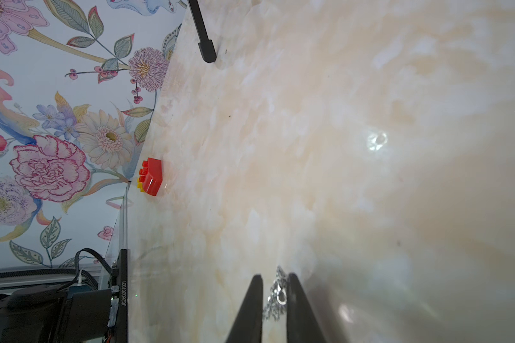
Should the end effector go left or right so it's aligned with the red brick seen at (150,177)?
left
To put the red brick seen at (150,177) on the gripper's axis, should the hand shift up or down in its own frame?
down
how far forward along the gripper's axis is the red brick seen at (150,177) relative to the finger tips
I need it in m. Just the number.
0.213
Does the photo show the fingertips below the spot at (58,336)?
no
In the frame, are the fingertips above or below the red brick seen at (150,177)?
below
